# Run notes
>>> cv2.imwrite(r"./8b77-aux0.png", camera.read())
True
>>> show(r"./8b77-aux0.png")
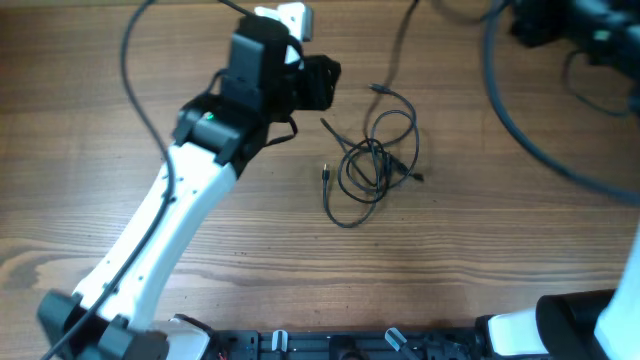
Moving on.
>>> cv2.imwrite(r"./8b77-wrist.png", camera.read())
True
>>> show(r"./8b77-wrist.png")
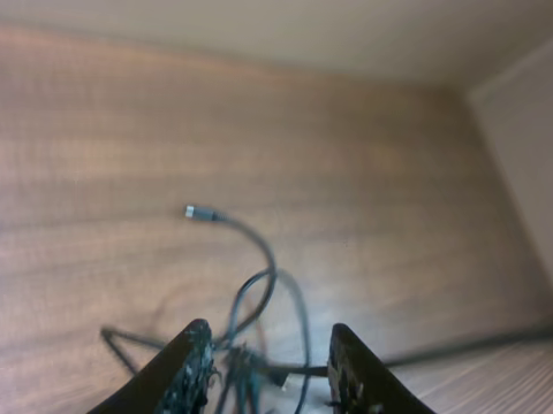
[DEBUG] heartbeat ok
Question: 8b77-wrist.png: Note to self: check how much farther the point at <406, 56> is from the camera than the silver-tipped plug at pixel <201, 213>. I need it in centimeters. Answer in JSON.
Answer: {"answer_cm": 23.6}

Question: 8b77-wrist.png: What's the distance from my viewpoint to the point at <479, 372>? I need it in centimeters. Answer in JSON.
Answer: {"answer_cm": 54.7}

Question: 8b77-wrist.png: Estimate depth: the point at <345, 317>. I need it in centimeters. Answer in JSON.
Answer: {"answer_cm": 46.7}

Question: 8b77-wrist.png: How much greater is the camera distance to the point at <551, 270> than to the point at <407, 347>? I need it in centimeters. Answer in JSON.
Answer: {"answer_cm": 24.2}

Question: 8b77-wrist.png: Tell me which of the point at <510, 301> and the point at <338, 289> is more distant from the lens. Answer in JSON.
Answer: {"answer": "point at <510, 301>"}

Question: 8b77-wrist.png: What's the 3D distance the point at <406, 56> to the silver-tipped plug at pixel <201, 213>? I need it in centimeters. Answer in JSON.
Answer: {"answer_cm": 47.9}

